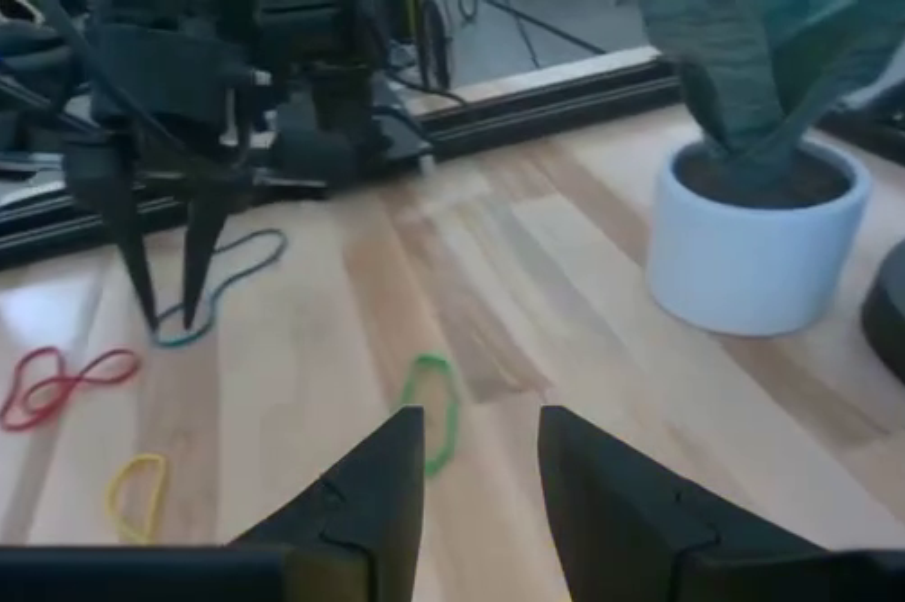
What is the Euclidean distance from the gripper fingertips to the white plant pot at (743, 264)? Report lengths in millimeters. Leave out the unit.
231

